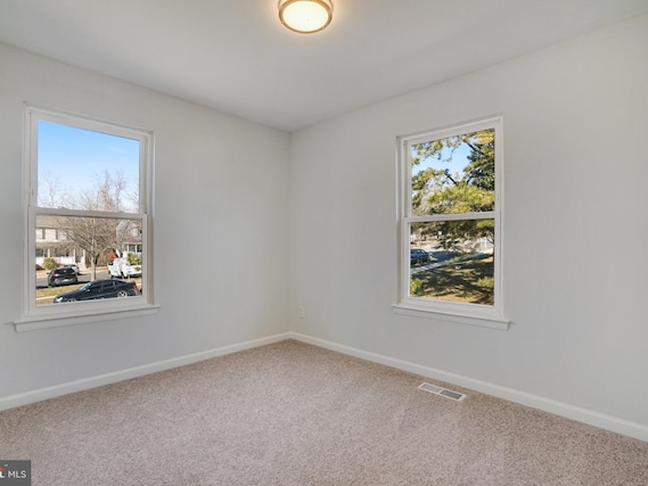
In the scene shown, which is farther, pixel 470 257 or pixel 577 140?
pixel 470 257

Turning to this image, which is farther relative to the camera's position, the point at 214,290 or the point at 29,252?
the point at 214,290

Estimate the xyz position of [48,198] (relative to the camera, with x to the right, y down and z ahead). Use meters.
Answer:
(-2.12, -0.34, 2.73)

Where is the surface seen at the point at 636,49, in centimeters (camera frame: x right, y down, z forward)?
(192, -119, 227)

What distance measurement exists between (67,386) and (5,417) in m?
0.41

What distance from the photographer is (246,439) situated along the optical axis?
85.1 inches

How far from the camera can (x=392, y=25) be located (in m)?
2.31

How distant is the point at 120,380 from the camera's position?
3.01m

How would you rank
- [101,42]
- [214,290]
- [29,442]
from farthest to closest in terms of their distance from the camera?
[214,290], [101,42], [29,442]

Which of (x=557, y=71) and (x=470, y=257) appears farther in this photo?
(x=470, y=257)

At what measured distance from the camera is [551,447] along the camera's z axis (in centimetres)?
213

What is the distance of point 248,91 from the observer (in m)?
3.26

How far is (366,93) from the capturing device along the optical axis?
3.35 meters

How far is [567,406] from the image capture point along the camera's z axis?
250 cm

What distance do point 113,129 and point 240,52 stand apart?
1.36 m

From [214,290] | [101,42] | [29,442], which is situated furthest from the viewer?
[214,290]

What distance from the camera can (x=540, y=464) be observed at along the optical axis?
6.45ft

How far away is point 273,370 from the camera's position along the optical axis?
333cm

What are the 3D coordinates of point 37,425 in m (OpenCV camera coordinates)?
(-1.83, 1.16, 2.27)

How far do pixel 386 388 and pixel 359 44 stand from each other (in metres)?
2.61

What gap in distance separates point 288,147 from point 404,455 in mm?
3499

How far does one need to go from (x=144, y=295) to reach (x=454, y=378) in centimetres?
281

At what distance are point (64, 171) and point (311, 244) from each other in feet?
7.95
